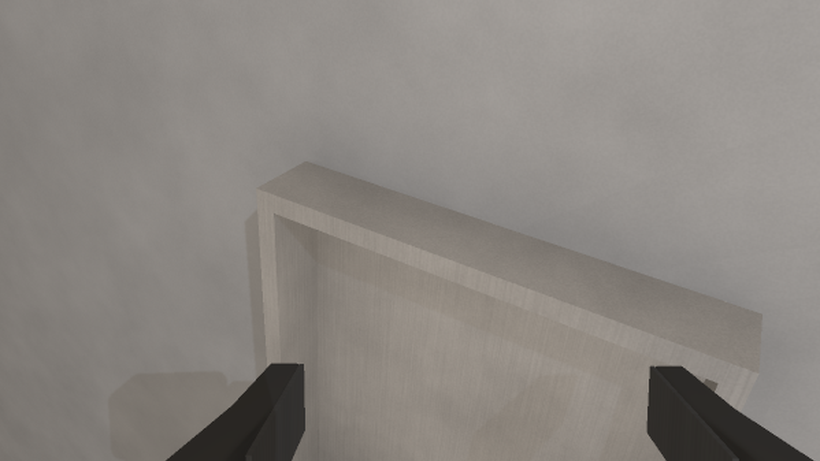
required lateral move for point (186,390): left
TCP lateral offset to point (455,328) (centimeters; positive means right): -0.3
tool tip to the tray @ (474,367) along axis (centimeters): 7.0
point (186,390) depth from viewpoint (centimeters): 33.7
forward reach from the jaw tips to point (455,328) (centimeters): 6.9
